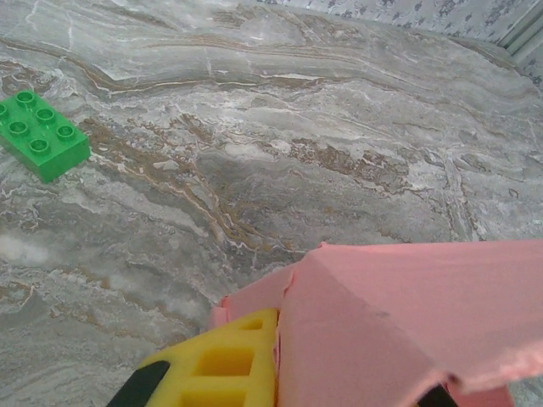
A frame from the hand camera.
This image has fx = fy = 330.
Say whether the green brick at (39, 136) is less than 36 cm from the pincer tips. Yes.
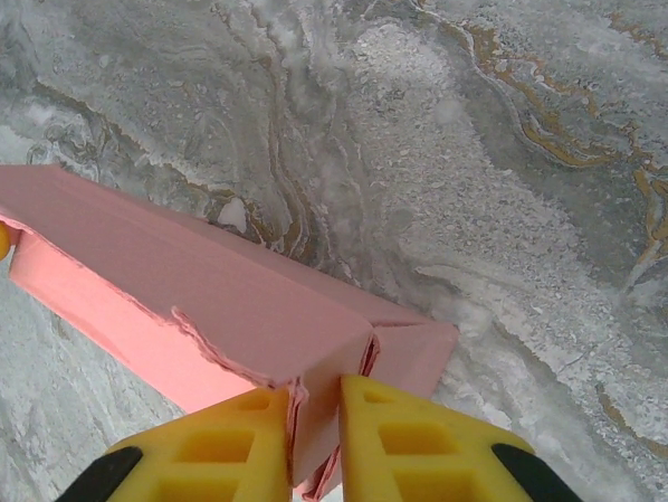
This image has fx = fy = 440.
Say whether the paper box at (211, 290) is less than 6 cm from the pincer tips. Yes.
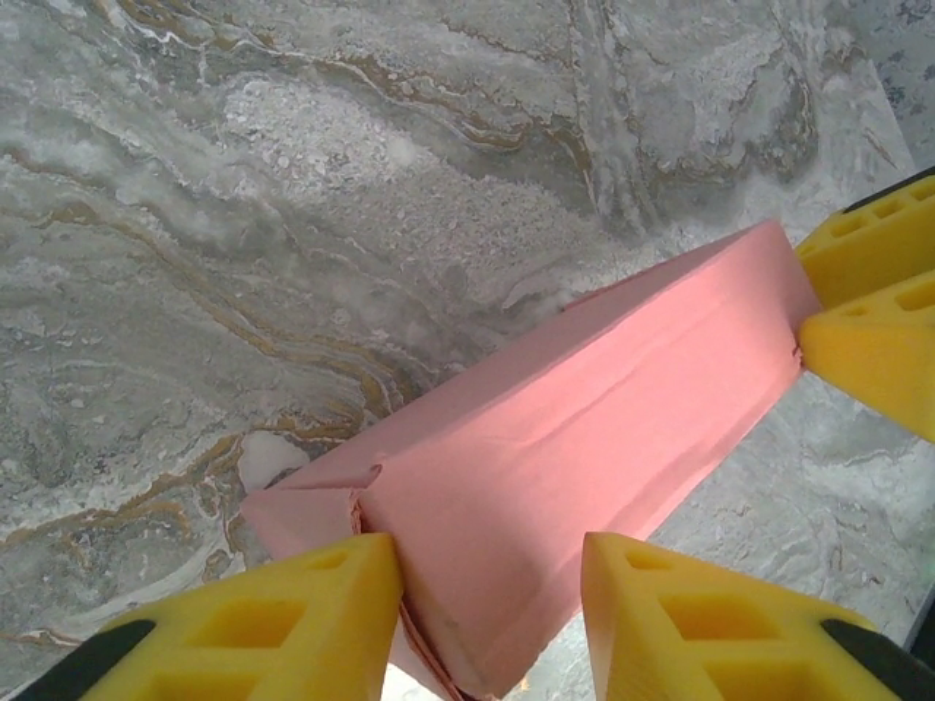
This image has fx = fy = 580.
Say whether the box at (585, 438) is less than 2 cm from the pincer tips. No.
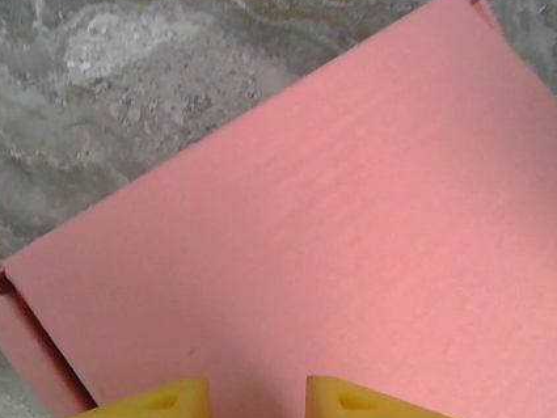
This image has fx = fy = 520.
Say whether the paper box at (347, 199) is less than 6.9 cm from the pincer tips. Yes.
